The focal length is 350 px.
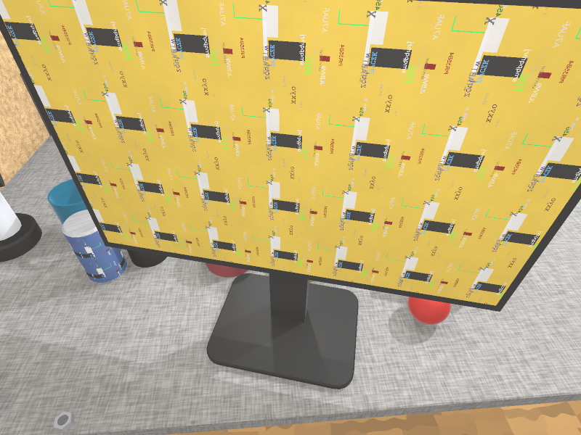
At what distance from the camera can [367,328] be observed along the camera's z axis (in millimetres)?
559

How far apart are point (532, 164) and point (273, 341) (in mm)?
402

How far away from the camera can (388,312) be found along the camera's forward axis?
58.2 centimetres

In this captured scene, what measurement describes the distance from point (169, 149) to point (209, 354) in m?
0.308

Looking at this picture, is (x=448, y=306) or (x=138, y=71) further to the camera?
(x=448, y=306)

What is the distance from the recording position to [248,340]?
1.741 ft

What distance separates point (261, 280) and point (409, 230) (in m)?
0.314

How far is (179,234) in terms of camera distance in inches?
18.14

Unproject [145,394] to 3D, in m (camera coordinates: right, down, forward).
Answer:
(-0.199, 0.243, 0.480)

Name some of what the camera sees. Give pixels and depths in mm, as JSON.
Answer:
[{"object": "monitor", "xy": [315, 149], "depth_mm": 338}, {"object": "nut", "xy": [61, 418], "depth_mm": 451}, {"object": "can", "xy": [93, 249], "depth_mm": 563}]

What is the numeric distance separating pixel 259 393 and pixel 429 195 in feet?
1.143

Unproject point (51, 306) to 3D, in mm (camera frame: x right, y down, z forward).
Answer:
(-398, 149, 583)

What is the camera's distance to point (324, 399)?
1.567ft

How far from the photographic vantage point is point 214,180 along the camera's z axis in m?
0.389

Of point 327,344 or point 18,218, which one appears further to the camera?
point 18,218

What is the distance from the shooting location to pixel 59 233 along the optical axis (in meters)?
0.714

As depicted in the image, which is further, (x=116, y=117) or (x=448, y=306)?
(x=448, y=306)

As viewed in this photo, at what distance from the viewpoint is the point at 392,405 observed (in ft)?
1.550
